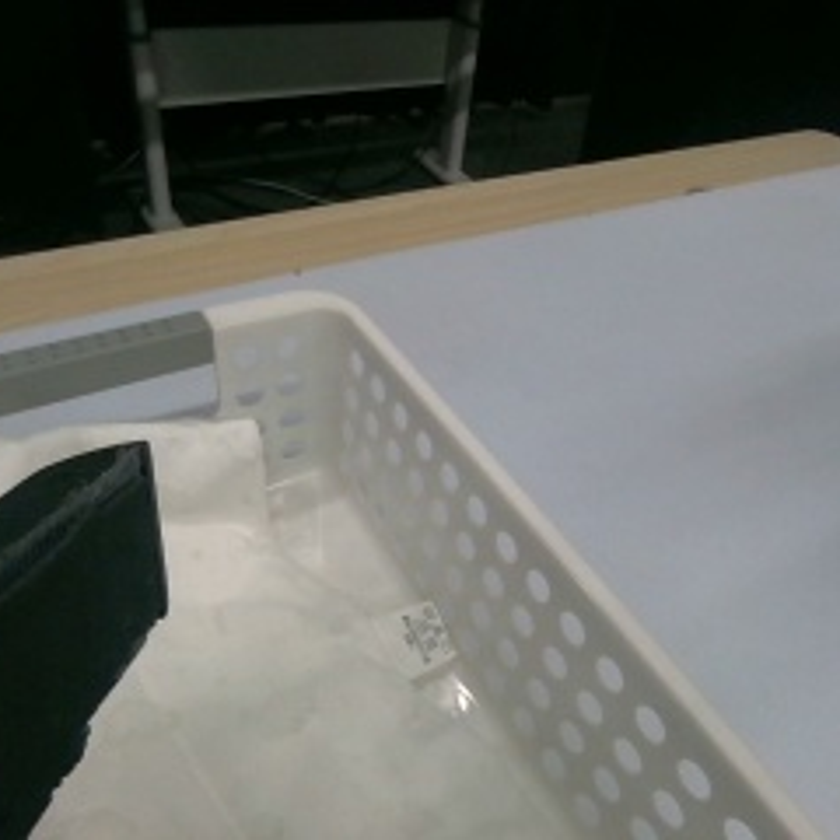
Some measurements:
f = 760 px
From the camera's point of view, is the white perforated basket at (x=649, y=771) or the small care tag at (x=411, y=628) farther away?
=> The small care tag.
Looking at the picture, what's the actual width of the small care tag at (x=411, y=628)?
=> Roughly 0.019 m.
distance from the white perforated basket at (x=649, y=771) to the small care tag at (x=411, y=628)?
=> Roughly 0.089 m.
